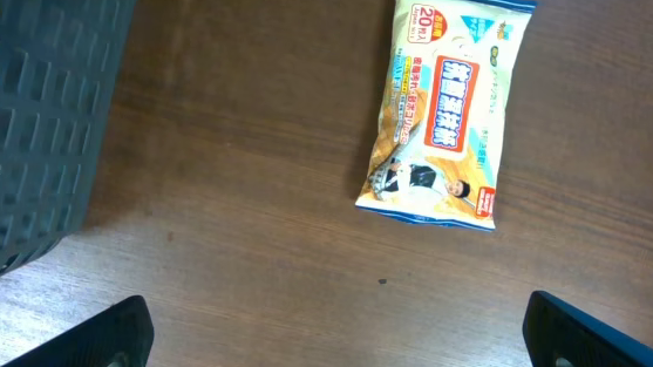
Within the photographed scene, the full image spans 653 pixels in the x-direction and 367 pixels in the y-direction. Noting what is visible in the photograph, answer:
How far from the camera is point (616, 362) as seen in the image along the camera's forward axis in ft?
0.209

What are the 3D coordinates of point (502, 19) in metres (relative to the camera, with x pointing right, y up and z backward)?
(0.167, 0.156, -0.352)

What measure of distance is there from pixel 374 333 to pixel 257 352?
4.69 inches

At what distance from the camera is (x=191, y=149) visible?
1.251 ft

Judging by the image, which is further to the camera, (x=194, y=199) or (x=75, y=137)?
(x=194, y=199)

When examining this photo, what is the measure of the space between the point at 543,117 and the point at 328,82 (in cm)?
22.2

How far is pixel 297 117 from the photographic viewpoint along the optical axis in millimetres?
380

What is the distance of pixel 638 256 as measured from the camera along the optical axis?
0.381 meters

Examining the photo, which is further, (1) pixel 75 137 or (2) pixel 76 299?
(2) pixel 76 299

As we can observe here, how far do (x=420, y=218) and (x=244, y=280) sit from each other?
184mm

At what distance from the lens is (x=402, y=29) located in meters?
0.351

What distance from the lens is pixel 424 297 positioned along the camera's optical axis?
383 mm

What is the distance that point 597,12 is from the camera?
1.238 ft

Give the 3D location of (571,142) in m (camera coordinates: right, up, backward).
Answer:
(0.252, 0.042, -0.379)

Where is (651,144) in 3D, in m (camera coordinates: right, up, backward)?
(0.338, 0.040, -0.379)

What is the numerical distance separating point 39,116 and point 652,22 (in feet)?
1.843

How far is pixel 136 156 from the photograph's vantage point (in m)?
0.382

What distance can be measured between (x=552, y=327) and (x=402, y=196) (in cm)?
27.0

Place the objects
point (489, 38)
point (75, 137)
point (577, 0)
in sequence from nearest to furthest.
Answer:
point (75, 137) < point (489, 38) < point (577, 0)

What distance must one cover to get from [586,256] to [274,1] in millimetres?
410

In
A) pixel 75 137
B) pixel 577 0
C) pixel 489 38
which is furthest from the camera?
pixel 577 0

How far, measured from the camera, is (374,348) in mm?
384
